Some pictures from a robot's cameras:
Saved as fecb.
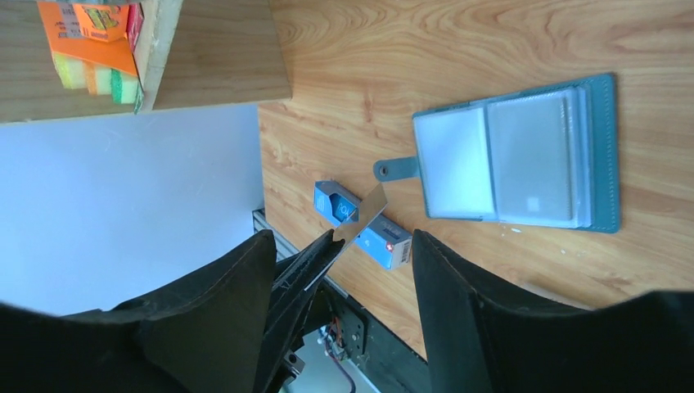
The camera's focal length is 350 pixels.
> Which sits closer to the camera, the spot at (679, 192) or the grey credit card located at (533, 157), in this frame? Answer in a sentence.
Between the spot at (679, 192) and the grey credit card located at (533, 157), the one more in the foreground is the spot at (679, 192).
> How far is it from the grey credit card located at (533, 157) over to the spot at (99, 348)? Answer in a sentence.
distance from the grey credit card located at (533, 157) to the spot at (99, 348) is roughly 274 mm
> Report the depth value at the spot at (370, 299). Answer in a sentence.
The spot at (370, 299) appears at a camera distance of 494 mm.
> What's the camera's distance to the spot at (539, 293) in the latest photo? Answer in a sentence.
From the lens, the spot at (539, 293) in the latest photo is about 284 mm away.
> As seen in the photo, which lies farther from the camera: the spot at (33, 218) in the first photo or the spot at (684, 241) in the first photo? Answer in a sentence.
From the camera's viewpoint, the farther of the spot at (33, 218) in the first photo and the spot at (684, 241) in the first photo is the spot at (33, 218) in the first photo.
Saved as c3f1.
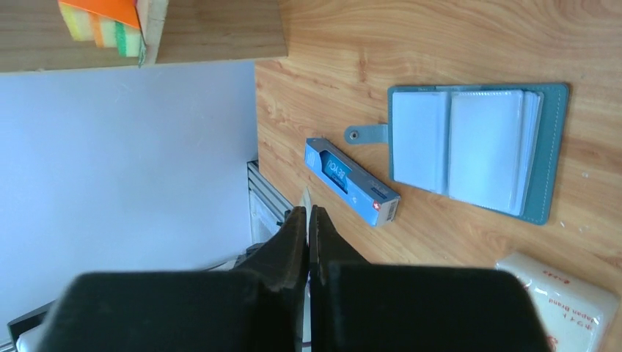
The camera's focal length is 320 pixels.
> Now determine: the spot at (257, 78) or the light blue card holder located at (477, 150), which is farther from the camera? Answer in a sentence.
Of the spot at (257, 78) and the light blue card holder located at (477, 150), the one sitting further away is the spot at (257, 78).
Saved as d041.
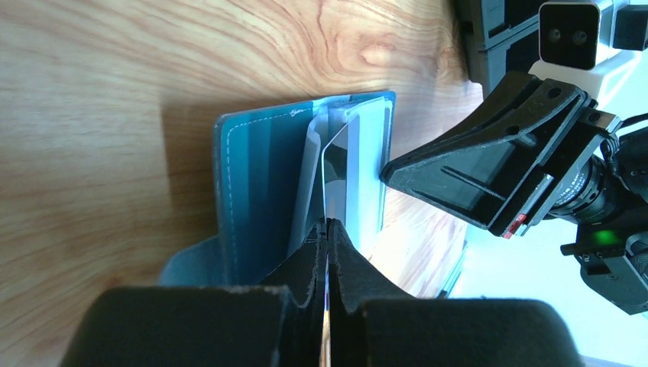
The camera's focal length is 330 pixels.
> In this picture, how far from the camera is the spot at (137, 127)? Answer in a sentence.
Relative to the camera, the spot at (137, 127) sits at a depth of 92 mm.
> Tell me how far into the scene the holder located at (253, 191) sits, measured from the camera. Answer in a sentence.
The range from the camera to the holder located at (253, 191) is 122 mm.
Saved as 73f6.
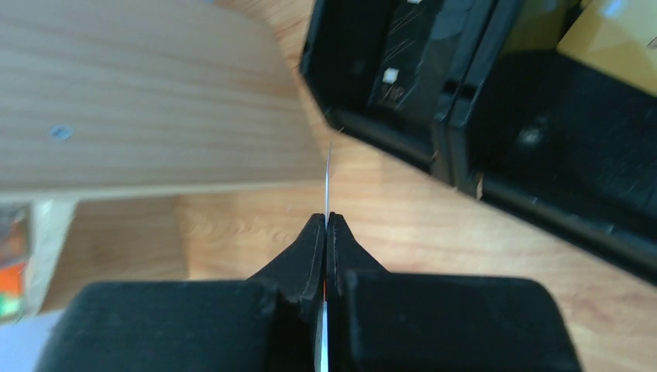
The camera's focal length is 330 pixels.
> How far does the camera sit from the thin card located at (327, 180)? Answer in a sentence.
Along the camera's viewing axis, the thin card located at (327, 180) is 328 mm out.
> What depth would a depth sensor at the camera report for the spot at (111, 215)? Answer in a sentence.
From where the picture was taken, the spot at (111, 215) is about 538 mm away.
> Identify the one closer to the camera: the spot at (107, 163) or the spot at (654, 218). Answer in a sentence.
Comparing how far the spot at (107, 163) and the spot at (654, 218) are from the camera, the nearer is the spot at (654, 218).
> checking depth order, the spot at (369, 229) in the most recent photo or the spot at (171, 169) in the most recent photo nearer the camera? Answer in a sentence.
The spot at (369, 229) in the most recent photo and the spot at (171, 169) in the most recent photo differ in depth, and the closer of them is the spot at (171, 169) in the most recent photo.
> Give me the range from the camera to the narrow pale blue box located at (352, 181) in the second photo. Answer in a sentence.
From where the picture was taken, the narrow pale blue box located at (352, 181) in the second photo is about 382 mm away.
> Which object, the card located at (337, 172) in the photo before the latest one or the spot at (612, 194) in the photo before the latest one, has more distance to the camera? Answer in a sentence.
Checking the card located at (337, 172) in the photo before the latest one against the spot at (612, 194) in the photo before the latest one, the farther from the camera turns out to be the spot at (612, 194) in the photo before the latest one.
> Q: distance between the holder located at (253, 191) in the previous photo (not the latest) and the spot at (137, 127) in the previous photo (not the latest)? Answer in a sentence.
The 3D distance between the holder located at (253, 191) in the previous photo (not the latest) and the spot at (137, 127) in the previous photo (not the latest) comes to 44 mm.
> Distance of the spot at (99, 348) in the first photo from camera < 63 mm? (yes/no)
Yes
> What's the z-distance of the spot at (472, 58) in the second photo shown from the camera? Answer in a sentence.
The z-distance from the camera to the spot at (472, 58) in the second photo shown is 257 mm.
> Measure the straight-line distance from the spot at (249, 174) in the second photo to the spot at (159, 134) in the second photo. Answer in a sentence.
distance from the spot at (249, 174) in the second photo to the spot at (159, 134) in the second photo is roughly 233 mm
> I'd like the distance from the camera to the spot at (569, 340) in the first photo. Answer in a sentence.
The z-distance from the camera to the spot at (569, 340) in the first photo is 47 mm.
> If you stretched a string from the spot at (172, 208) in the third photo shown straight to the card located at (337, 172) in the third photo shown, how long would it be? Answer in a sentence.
The vector from the spot at (172, 208) in the third photo shown to the card located at (337, 172) in the third photo shown has a length of 78 mm.
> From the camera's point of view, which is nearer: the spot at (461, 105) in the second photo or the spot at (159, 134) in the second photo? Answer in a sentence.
Between the spot at (159, 134) in the second photo and the spot at (461, 105) in the second photo, the nearer to the camera turns out to be the spot at (461, 105) in the second photo.
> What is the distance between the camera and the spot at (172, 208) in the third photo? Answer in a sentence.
The camera is separated from the spot at (172, 208) in the third photo by 107 mm.
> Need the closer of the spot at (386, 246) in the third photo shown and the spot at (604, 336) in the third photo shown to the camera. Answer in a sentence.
Of the spot at (386, 246) in the third photo shown and the spot at (604, 336) in the third photo shown, nearest the camera position is the spot at (386, 246) in the third photo shown.
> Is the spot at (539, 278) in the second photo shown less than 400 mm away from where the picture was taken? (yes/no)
Yes
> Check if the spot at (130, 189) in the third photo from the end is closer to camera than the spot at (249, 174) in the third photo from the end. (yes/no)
Yes
